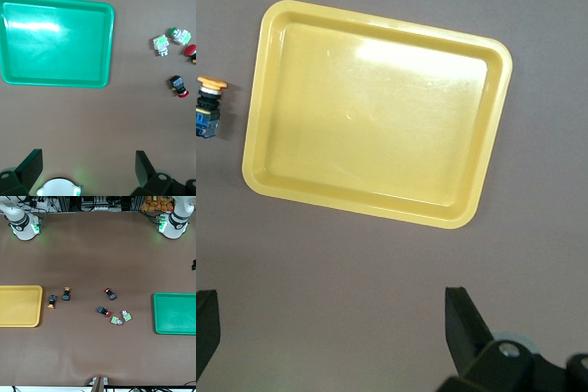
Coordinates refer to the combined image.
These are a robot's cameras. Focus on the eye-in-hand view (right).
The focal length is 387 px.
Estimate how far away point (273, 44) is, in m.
0.511
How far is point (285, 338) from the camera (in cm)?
61.0
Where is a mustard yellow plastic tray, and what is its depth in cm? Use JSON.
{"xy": [380, 113], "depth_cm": 54.1}
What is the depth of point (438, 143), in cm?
54.7
